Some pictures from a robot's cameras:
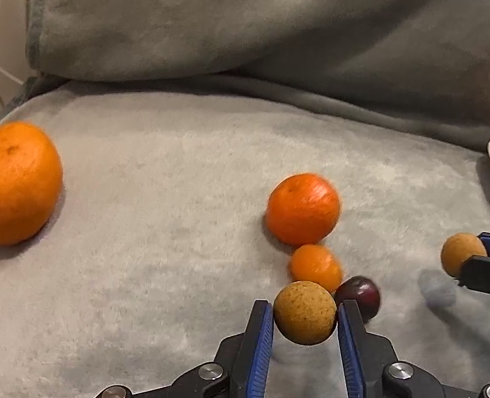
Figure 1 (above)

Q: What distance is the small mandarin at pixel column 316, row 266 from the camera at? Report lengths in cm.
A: 15.1 cm
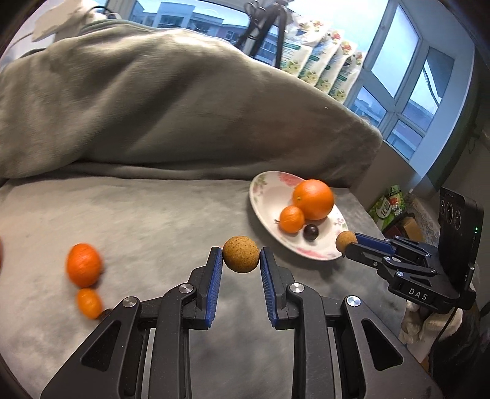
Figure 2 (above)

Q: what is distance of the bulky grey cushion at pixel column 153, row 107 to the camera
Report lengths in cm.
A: 18.9 cm
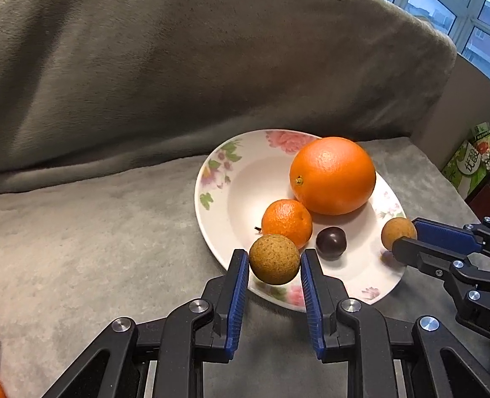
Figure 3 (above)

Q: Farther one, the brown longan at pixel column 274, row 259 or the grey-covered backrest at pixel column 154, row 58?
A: The grey-covered backrest
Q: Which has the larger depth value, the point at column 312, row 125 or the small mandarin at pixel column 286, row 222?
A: The point at column 312, row 125
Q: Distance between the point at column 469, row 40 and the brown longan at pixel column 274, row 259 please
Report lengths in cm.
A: 212.0 cm
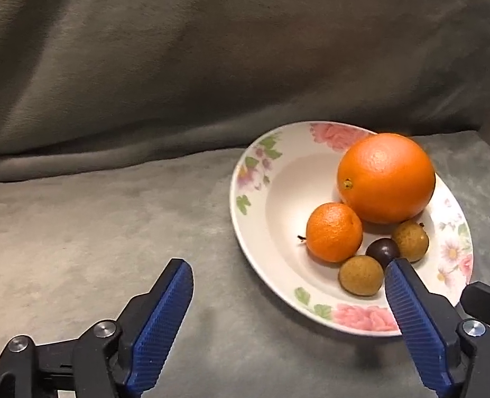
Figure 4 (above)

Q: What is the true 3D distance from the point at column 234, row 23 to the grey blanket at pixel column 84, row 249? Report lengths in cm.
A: 17.1 cm
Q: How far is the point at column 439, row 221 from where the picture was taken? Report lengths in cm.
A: 21.9 cm
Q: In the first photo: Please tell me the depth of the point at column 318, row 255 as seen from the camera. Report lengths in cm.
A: 15.4 cm
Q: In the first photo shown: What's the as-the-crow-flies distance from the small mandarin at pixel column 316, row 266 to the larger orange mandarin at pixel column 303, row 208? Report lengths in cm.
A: 3.0 cm
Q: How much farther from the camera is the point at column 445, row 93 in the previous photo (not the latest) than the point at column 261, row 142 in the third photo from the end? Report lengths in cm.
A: 5.0 cm
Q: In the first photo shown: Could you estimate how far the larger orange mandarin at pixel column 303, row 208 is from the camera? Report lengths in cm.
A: 16.1 cm
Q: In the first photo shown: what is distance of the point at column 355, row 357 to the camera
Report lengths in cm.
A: 7.9 cm
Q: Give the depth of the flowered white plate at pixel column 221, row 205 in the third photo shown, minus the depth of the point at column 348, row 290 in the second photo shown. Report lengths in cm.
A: -3.3 cm
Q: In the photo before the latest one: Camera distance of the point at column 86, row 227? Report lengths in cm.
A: 17.4 cm
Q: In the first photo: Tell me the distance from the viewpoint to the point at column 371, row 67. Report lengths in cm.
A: 26.4 cm
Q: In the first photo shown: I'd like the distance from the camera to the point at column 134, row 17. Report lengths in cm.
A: 22.5 cm
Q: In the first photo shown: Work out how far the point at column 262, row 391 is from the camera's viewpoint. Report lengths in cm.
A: 7.9 cm
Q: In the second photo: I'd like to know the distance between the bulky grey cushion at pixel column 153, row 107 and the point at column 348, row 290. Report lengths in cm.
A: 35.7 cm
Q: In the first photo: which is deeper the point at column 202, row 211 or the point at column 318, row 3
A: The point at column 318, row 3
